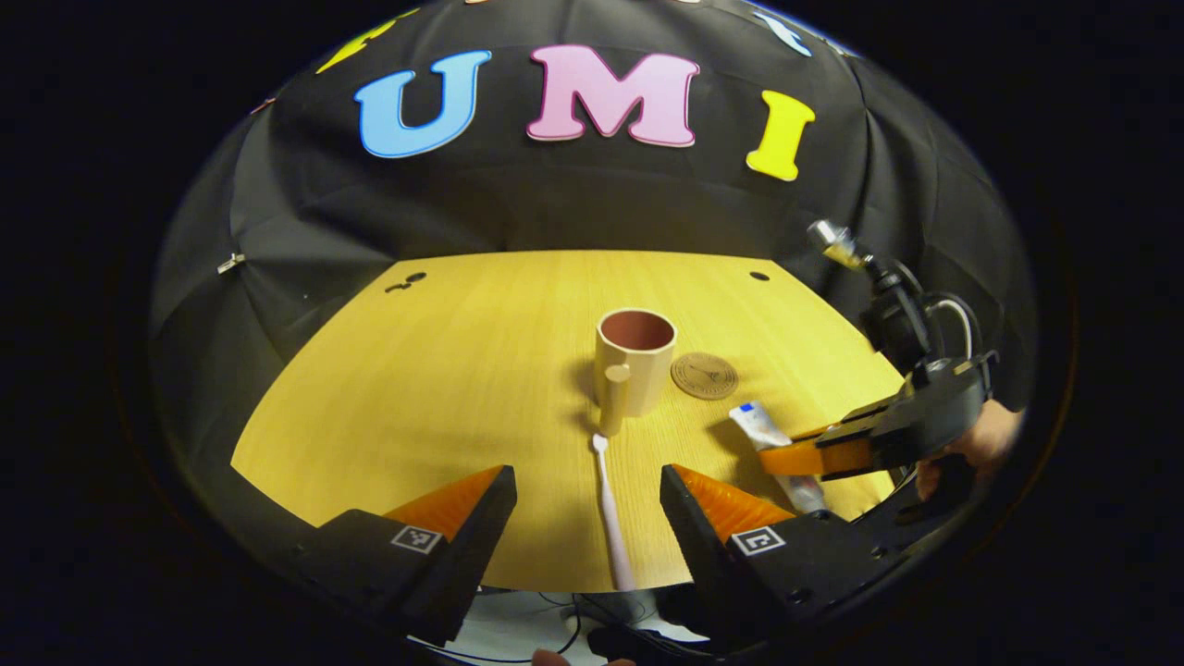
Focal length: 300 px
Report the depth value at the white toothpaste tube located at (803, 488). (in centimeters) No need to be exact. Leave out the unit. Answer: 18
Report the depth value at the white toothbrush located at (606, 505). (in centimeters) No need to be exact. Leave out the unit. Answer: 21
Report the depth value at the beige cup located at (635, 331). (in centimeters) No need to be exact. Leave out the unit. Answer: 31
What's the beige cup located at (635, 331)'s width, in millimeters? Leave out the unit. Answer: 71
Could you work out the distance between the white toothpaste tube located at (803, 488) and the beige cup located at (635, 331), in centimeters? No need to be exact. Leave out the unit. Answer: 25
